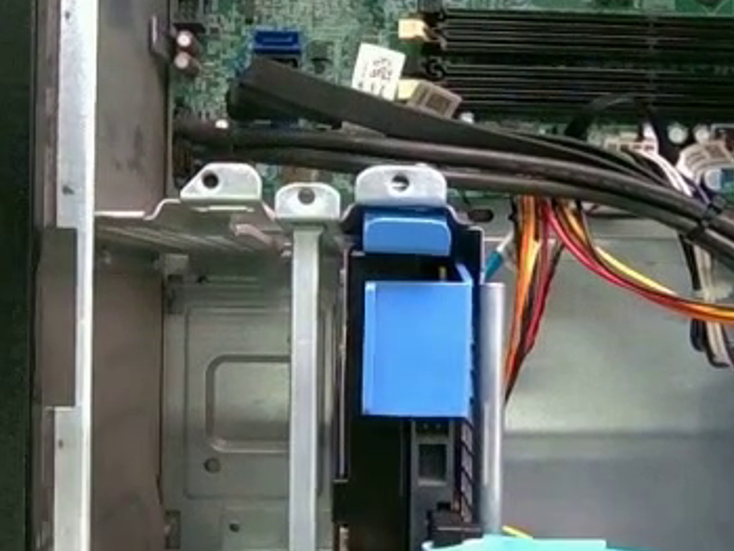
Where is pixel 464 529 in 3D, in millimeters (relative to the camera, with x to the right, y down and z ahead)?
(20, 51, 163)

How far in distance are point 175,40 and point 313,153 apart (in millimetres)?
91

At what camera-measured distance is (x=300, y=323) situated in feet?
0.54

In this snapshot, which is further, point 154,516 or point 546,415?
point 546,415

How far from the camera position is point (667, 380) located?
316 mm

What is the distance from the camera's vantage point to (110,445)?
9.32 inches

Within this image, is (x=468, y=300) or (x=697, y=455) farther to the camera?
(x=697, y=455)

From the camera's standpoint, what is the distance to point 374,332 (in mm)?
159

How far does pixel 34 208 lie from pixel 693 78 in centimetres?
24.0

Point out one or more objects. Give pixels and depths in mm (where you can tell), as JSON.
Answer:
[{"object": "thick black cables", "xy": [567, 160]}, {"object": "drive cage", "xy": [231, 392], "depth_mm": 313}]

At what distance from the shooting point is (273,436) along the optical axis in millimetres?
312

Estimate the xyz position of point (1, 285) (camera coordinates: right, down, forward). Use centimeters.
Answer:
(-6.2, 0.2, 14.2)

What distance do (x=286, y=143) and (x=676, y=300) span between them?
0.12 m

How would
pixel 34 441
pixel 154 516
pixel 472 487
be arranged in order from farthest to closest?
pixel 154 516
pixel 472 487
pixel 34 441

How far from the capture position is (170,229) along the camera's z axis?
0.20m

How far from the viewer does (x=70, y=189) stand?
5.89 inches

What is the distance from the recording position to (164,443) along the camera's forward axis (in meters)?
0.31

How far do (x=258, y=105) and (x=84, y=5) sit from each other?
10.1cm
